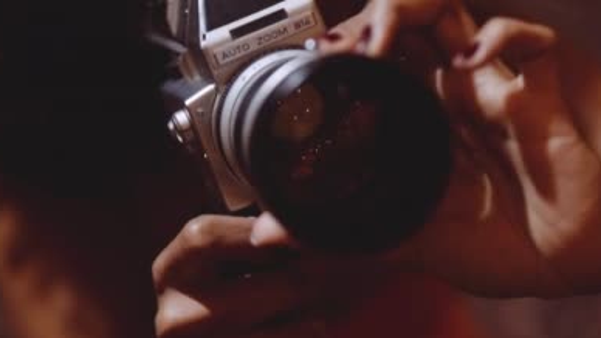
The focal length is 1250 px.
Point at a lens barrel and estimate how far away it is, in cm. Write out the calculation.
Position in the image: (336, 146)
Edges: (225, 93), (442, 196)
Size in pixels = sqrt((442 - 225)^2 + (196 - 93)^2) = 240 px
Real size: about 7.9 cm
Depth = focal length * real size / size in pixels = 1250 * 7.9 / 240 = 41.1 cm
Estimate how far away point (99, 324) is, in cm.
56.6
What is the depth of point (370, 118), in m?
0.422
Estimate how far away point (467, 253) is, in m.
0.468
